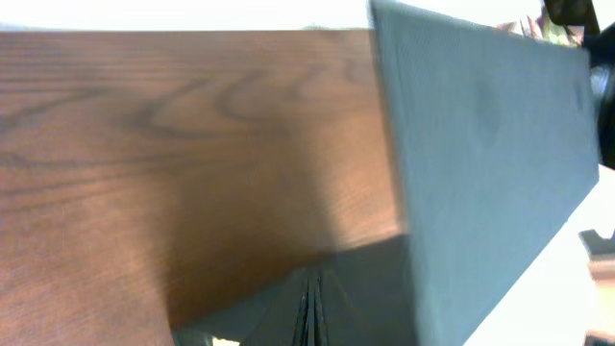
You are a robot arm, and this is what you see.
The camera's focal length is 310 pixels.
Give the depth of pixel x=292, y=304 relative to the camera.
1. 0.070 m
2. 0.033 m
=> 1
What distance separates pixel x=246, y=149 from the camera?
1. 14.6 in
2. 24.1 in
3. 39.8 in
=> 1
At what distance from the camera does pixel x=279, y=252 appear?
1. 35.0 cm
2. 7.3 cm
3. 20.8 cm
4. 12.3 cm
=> 1
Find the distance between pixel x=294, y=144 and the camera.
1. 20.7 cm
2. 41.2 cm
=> 2
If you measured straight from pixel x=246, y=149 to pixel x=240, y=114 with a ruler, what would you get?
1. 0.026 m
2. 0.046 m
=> 2
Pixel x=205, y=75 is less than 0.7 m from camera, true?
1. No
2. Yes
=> 2
